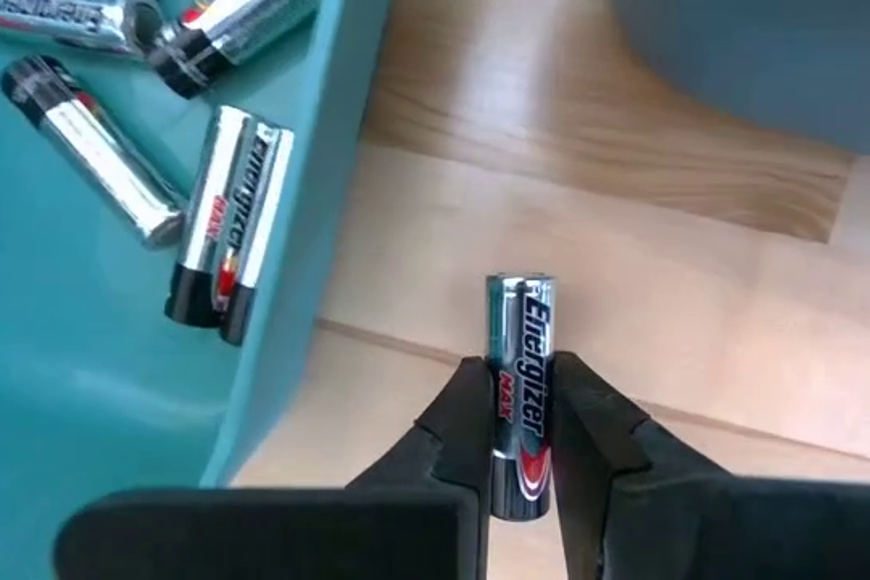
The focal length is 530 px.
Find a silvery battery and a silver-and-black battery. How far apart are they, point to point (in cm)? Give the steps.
Silvery battery: pixel (66, 115), depth ≈ 11.6 cm
Silver-and-black battery: pixel (216, 37), depth ≈ 11.1 cm
Gap across the image ≈ 3.9 cm
Depth gap = 11.6 - 11.1 = 0.5 cm
Distance = √(gap across the image² + depth gap²) = √(3.9² + 0.5²) = 3.9 cm
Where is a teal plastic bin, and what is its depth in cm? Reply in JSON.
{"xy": [99, 400], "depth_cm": 13.3}
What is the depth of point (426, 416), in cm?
7.8
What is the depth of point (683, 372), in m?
0.120
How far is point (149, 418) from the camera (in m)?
0.132
